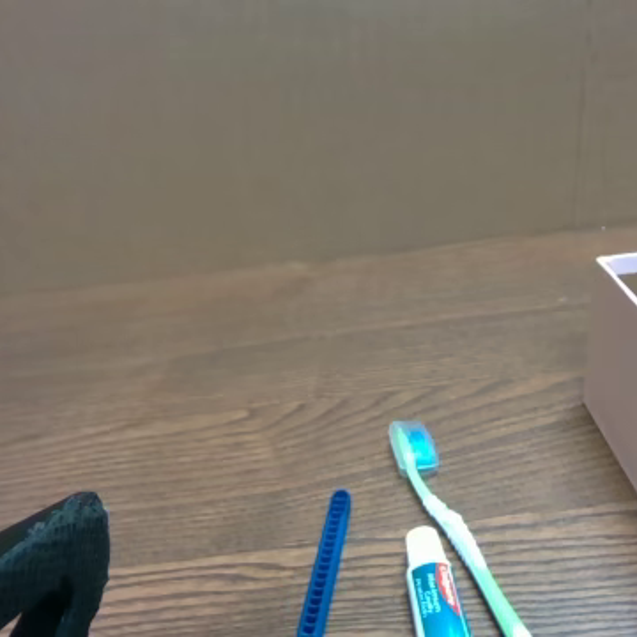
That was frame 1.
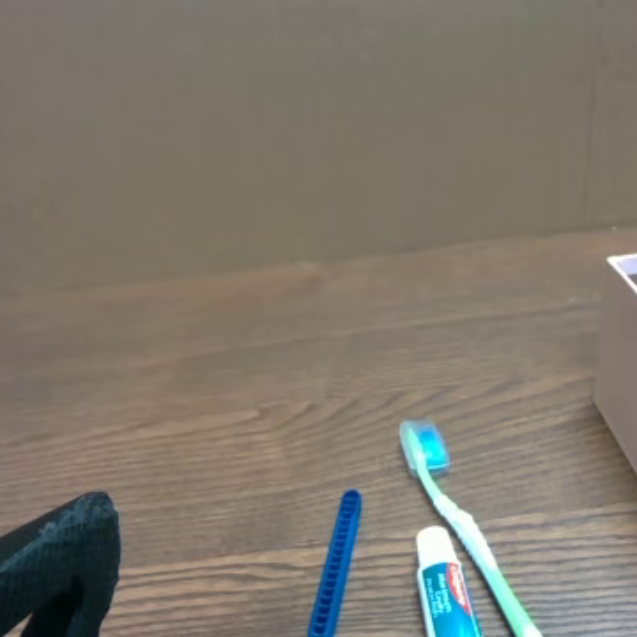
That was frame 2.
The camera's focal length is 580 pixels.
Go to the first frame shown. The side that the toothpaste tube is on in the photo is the right.
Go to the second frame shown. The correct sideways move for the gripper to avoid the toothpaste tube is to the left.
